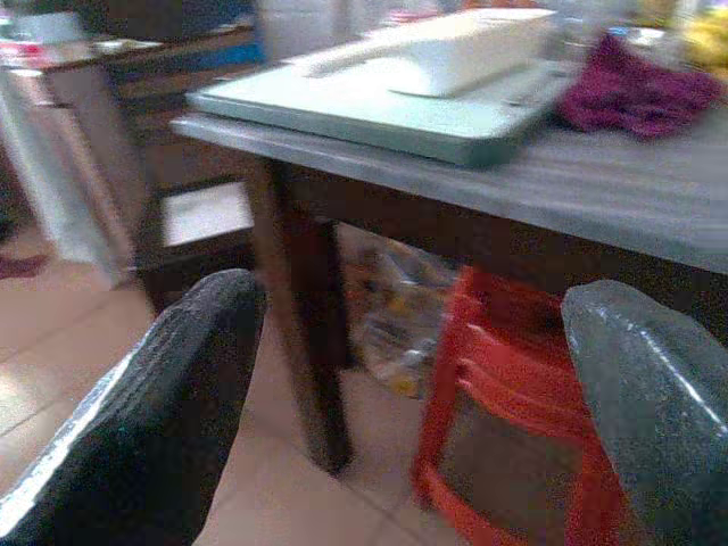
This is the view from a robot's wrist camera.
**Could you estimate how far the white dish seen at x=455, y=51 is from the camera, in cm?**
39.0 centimeters

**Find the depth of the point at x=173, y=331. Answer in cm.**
7.0 centimeters

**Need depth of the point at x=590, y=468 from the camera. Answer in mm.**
519 millimeters

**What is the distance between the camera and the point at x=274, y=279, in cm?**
61.2 centimeters

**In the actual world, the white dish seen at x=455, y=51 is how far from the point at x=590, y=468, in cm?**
46.4 centimeters

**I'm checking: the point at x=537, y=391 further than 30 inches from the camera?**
nope

